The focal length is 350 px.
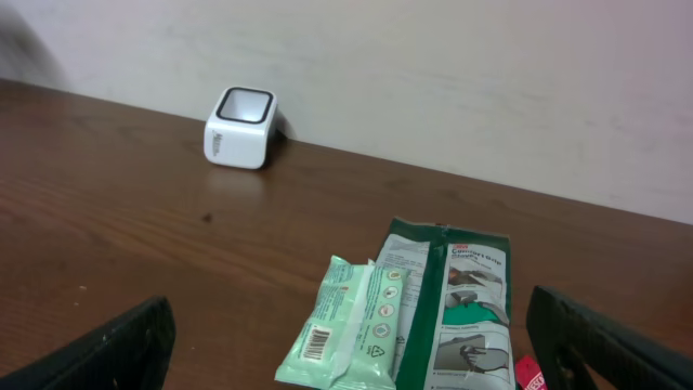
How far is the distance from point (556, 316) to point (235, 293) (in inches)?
11.14

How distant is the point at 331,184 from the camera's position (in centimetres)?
51.6

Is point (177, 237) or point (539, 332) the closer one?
point (539, 332)

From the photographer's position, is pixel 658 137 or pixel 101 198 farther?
pixel 658 137

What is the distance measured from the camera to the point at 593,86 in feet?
1.67

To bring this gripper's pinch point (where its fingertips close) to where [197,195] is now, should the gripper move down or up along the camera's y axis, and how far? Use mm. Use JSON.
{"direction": "up", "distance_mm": 32}

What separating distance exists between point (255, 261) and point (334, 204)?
0.494ft

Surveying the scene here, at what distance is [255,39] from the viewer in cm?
56.4

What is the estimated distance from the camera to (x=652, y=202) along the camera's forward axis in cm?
57.8

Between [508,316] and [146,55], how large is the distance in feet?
2.21

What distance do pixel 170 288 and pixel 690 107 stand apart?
0.71 meters

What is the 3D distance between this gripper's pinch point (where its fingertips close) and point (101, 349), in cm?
5.4

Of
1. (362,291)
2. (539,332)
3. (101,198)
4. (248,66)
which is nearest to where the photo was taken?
(539,332)

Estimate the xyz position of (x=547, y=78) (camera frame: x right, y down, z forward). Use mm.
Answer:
(302, -170, 516)

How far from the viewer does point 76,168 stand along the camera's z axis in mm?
454

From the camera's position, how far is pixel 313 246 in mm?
389

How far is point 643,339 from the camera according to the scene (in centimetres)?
6.5

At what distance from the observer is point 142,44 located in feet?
1.97

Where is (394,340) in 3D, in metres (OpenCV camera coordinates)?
(0.037, 0.105, 0.250)

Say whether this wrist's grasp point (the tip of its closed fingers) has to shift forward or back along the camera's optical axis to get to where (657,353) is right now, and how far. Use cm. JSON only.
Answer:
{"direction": "back", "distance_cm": 3.5}

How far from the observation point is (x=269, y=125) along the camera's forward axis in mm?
498

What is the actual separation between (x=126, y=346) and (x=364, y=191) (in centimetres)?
44.8

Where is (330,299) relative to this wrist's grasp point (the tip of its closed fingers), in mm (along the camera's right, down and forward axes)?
(-10, 54, 200)

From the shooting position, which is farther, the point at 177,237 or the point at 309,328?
the point at 177,237

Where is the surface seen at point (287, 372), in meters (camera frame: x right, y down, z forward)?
(-0.040, 0.129, 0.252)

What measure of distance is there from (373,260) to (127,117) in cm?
51.9

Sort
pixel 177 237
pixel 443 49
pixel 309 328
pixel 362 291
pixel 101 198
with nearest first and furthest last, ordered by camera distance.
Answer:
pixel 309 328 → pixel 362 291 → pixel 177 237 → pixel 101 198 → pixel 443 49
